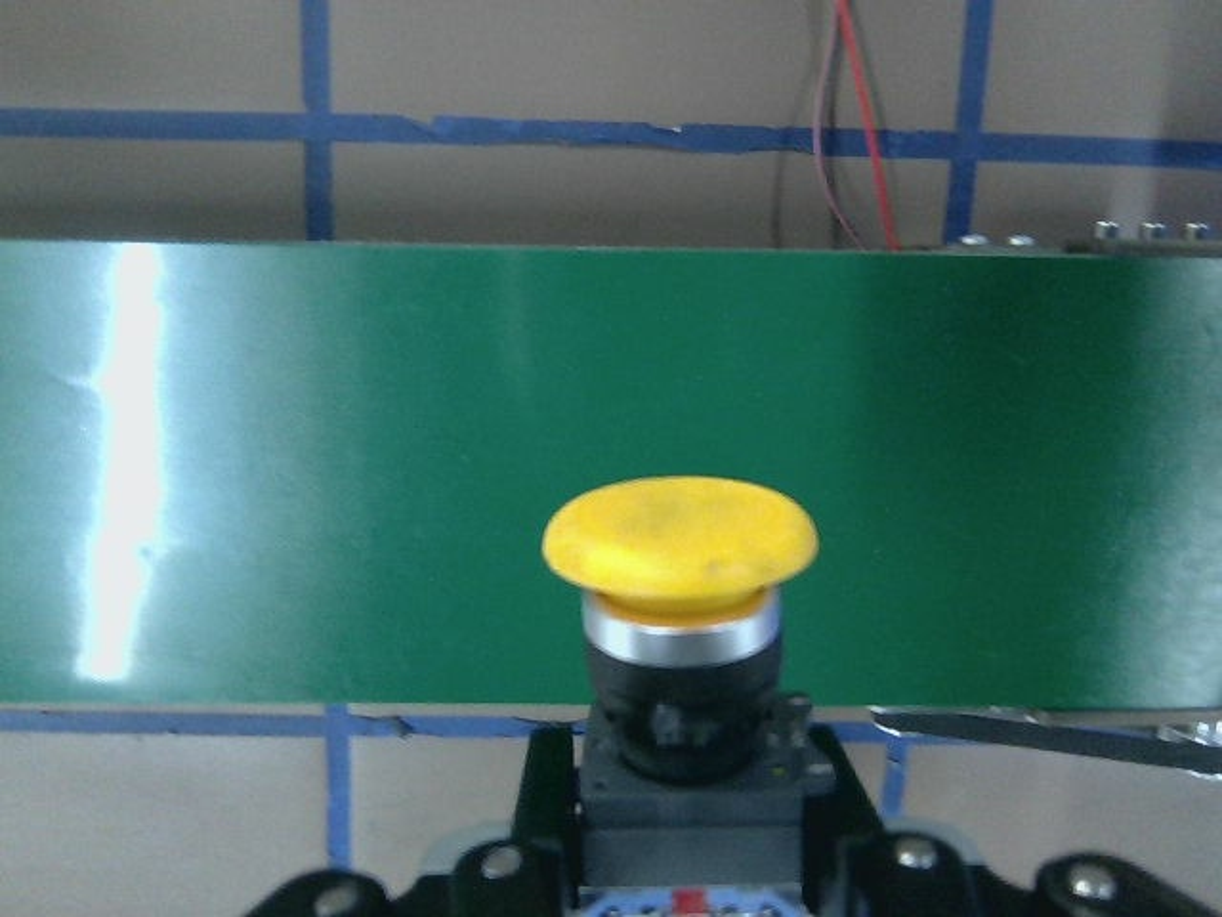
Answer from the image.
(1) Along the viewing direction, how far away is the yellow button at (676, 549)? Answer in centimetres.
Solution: Depth: 13.4 centimetres.
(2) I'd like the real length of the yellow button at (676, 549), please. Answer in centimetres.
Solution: Approximately 4.3 centimetres.
